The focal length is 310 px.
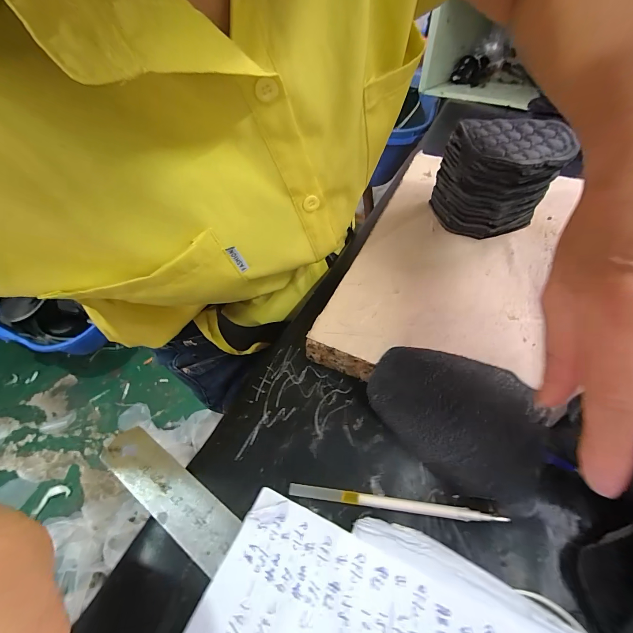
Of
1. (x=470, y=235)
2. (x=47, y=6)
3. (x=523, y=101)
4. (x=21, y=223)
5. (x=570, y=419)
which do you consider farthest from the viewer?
(x=523, y=101)

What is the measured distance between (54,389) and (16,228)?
48.49 inches

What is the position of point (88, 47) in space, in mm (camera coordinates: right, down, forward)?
(-75, -88, 103)

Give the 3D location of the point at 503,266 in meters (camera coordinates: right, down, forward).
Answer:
(0.172, -0.046, 0.287)

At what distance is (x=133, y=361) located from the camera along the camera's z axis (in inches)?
44.26

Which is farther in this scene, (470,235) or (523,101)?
(523,101)

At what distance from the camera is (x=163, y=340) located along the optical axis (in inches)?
11.58

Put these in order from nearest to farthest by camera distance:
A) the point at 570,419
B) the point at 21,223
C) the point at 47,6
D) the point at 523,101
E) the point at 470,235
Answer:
the point at 47,6
the point at 21,223
the point at 570,419
the point at 470,235
the point at 523,101

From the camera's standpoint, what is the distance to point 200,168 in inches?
6.66

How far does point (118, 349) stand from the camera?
1162 millimetres

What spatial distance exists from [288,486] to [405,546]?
69 mm

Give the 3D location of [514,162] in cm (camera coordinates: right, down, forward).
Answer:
(16.5, -12.8, 26.1)

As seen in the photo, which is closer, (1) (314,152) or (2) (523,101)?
(1) (314,152)

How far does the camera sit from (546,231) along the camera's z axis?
1.090 ft

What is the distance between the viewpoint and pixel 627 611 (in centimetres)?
14.3

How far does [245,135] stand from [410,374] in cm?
17.9

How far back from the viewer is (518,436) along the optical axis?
182 millimetres

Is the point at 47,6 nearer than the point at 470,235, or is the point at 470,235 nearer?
the point at 47,6

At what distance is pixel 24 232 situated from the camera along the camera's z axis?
0.485 ft

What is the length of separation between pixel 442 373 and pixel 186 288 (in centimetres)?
17.4

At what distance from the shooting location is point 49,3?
0.315ft

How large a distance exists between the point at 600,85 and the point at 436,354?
0.166 meters

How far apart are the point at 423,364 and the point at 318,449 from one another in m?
0.089
